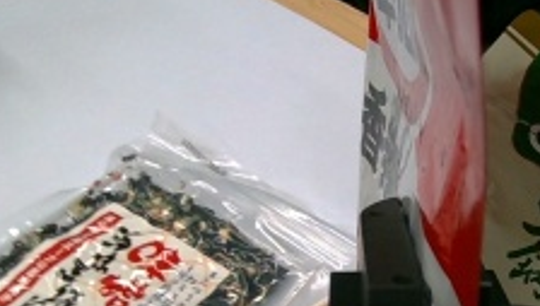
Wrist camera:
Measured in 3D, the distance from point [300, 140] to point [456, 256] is 327 mm.
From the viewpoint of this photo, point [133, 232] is 321 mm away.
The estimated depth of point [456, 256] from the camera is 66 mm.
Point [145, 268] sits 299 mm from the camera.
